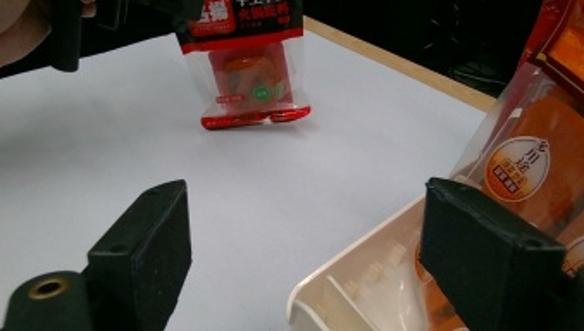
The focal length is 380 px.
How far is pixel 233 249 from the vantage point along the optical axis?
29.0cm

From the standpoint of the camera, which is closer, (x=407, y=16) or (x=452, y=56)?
(x=407, y=16)

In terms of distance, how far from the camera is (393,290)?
10.40 inches

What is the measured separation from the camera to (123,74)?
49.2cm

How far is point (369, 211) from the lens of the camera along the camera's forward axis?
324 mm

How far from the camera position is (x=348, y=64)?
1.728ft

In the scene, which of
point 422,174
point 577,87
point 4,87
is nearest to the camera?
point 577,87

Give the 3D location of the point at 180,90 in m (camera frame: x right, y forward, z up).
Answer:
(-0.140, 0.466, 0.094)

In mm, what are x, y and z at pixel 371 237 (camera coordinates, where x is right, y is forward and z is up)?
(49, 236, -45)

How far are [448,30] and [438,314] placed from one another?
183.9cm

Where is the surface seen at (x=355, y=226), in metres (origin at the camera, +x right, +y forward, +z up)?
(0.052, 0.311, -0.051)

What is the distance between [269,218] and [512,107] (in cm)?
19.0

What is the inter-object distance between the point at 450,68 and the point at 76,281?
2.08 m

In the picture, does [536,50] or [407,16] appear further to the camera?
[407,16]

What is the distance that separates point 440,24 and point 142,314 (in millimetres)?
1900

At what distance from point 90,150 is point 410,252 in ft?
1.05

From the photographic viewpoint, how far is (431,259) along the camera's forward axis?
0.10 m

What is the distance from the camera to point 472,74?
73.95 inches

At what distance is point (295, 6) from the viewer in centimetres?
33.4

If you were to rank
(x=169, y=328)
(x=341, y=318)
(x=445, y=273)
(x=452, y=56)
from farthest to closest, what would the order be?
(x=452, y=56) > (x=169, y=328) > (x=341, y=318) > (x=445, y=273)

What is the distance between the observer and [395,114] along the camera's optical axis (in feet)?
1.43

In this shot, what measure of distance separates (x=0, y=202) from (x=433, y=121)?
0.44 metres

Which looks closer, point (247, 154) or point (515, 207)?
point (515, 207)
